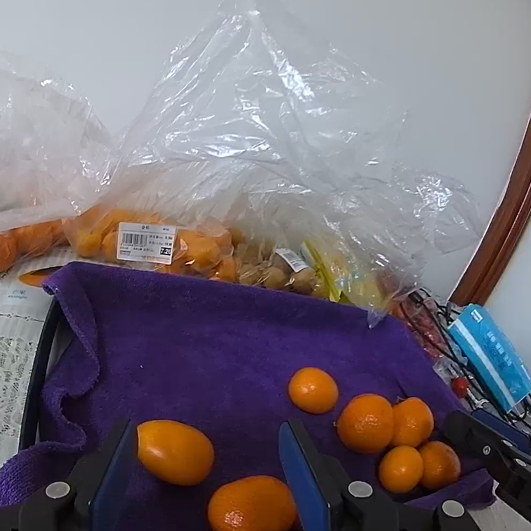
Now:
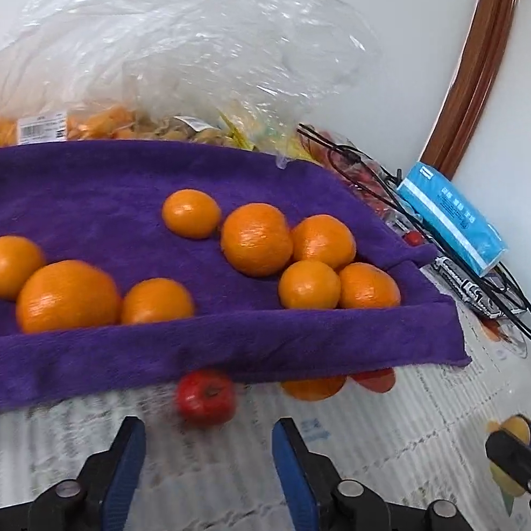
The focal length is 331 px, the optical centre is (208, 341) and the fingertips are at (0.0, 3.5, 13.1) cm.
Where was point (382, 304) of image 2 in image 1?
[448, 478]
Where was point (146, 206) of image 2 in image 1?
[263, 368]
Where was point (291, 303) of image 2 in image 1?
[389, 483]
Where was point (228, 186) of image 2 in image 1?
[323, 340]
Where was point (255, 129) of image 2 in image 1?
[347, 275]
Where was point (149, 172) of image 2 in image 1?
[257, 320]
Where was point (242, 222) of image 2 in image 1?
[361, 412]
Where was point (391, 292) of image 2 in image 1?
[455, 466]
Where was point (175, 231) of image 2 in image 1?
[298, 405]
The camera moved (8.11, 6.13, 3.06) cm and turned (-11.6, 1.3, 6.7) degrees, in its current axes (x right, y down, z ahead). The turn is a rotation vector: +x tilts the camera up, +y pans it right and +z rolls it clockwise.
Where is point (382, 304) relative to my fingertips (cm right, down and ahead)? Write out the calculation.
Match in image 1: (448, 478)
Lens distortion: too large to triangulate
Depth by eye ~ 16.4 cm
Right of the camera ~ 9.7 cm
Down from the camera ~ -2.0 cm
From the fingertips = (right, down, depth) - fingertips = (9.7, -2.0, 16.4) - (0.0, 3.5, 13.1) = (9.7, -5.5, 3.3) cm
If I closed now, would that point be between the fingertips? no
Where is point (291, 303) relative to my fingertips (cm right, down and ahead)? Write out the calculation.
Match in image 1: (389, 483)
Lens distortion: too large to triangulate
Depth by eye ~ 17.0 cm
Right of the camera = (x - centre x) * depth / focal length = (291 - 208) * 17.0 / 331 = 4.3 cm
Down from the camera = (y - centre y) * depth / focal length = (303 - 341) * 17.0 / 331 = -2.0 cm
From the fingertips = (right, down, depth) - fingertips = (4.3, -2.0, 17.0) - (0.0, 3.5, 13.1) = (4.3, -5.5, 3.9) cm
If I closed now, would that point be between the fingertips? no
